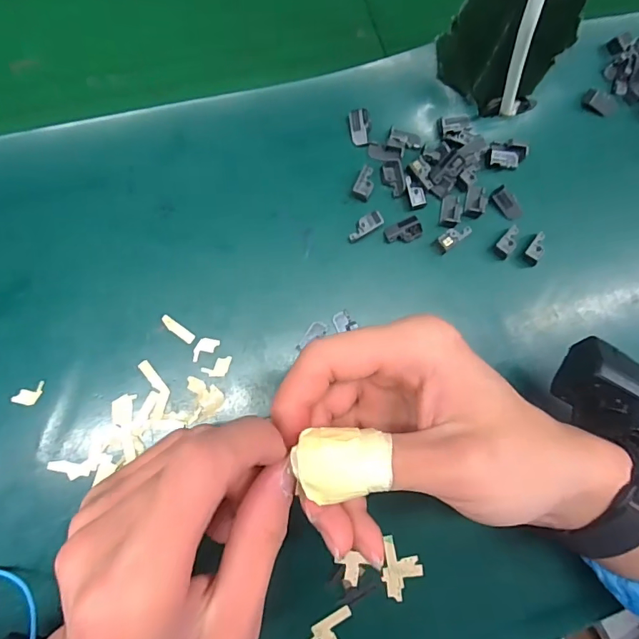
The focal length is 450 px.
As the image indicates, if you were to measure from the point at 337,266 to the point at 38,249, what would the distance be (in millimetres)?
175

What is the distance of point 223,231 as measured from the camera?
273 mm

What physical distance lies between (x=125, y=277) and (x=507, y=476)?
222mm

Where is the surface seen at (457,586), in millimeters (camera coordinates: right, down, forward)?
(76, 147, 247)

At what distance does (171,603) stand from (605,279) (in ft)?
0.968

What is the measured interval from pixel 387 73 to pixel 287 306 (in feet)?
0.540

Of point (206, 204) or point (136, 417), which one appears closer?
point (136, 417)

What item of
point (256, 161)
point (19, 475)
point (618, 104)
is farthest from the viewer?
point (618, 104)

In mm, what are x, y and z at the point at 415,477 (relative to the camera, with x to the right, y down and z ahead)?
(35, 58, 165)

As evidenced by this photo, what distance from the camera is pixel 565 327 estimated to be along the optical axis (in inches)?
11.01

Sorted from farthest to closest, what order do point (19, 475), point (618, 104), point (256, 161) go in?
1. point (618, 104)
2. point (256, 161)
3. point (19, 475)

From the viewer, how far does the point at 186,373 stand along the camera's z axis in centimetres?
25.5

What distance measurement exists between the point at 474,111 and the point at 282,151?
127mm

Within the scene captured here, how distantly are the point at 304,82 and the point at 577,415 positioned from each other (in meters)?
0.250

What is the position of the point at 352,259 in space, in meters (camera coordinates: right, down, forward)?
(0.020, -0.037, 0.276)

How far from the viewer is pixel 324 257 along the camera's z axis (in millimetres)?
275

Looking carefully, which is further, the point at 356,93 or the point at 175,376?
the point at 356,93

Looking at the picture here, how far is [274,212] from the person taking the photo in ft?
0.913

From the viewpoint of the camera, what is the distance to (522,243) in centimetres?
28.3

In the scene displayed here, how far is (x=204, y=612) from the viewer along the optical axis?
0.149 meters

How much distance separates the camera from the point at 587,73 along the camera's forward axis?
314 millimetres

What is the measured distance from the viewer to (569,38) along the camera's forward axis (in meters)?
0.247

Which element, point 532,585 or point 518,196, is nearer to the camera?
point 532,585
